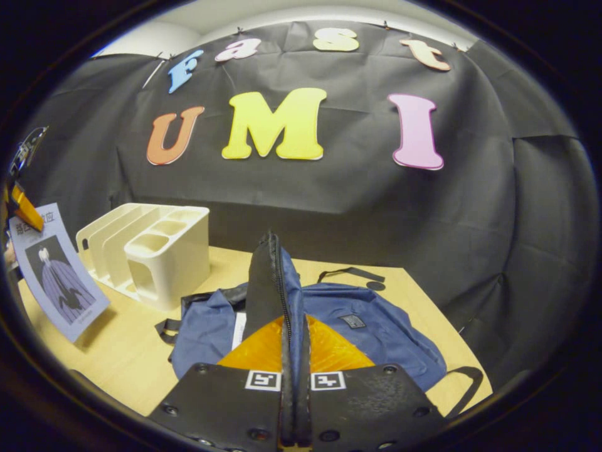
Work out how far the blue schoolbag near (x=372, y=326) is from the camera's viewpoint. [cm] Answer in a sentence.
The distance between the lens and the blue schoolbag near (x=372, y=326) is 27.8 cm.

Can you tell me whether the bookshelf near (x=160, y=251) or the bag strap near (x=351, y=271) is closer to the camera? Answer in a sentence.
In this photo, of the bookshelf near (x=160, y=251) and the bag strap near (x=351, y=271), the one closer to the camera is the bookshelf.

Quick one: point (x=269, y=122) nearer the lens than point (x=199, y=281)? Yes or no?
no

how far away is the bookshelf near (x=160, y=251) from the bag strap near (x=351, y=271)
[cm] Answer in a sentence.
The Euclidean distance from the bag strap near (x=351, y=271) to the bookshelf near (x=160, y=251) measures 50.3 cm.

